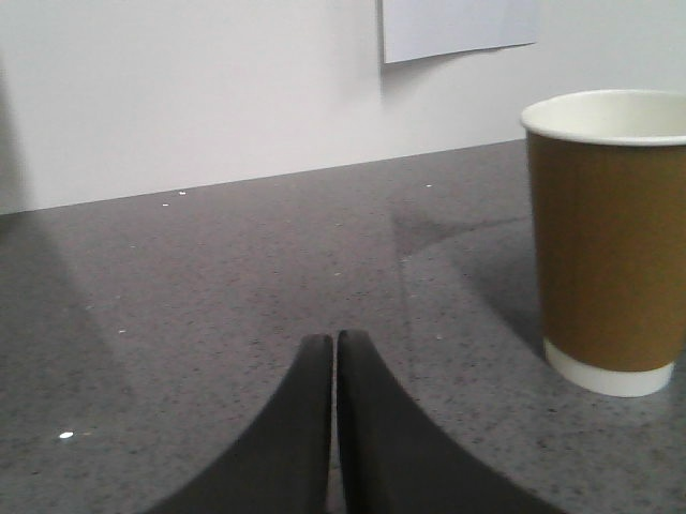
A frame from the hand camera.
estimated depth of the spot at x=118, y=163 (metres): 0.612
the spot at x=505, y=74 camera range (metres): 0.638
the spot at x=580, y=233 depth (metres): 0.228
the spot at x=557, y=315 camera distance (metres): 0.257
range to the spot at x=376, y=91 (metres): 0.623
